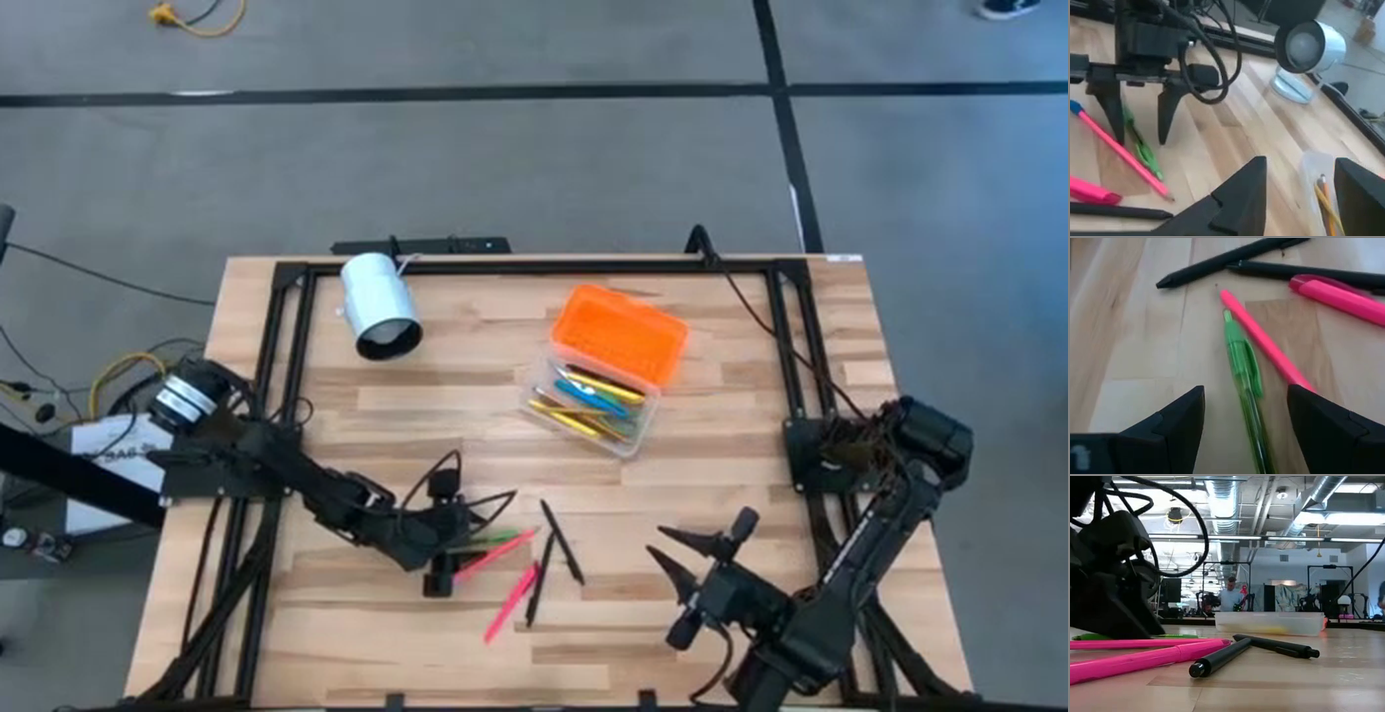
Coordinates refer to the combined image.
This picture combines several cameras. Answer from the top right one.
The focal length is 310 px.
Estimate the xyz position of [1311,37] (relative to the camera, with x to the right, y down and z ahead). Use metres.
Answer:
(0.163, -0.156, 0.579)

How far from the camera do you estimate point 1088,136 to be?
0.372 meters

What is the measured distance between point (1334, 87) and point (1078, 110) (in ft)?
1.907

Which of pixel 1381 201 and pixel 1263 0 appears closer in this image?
pixel 1381 201

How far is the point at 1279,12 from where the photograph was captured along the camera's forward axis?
4.024 m

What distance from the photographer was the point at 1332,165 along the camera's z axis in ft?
1.539

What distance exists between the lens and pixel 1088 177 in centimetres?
32.8

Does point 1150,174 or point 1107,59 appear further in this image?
point 1107,59

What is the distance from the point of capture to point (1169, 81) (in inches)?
15.64

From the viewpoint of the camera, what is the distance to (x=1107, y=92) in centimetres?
36.4

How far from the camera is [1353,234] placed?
8.4 cm

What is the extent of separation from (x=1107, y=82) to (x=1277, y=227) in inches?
9.96

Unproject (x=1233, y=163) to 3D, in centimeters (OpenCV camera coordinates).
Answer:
(1.0, 6.2, 42.3)

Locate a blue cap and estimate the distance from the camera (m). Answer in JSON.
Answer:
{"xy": [1073, 108], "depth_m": 0.388}

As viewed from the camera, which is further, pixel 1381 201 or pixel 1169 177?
pixel 1169 177

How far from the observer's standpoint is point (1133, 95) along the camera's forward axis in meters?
0.464

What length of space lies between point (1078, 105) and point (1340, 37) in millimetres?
496

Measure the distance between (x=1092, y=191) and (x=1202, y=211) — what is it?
0.882 ft
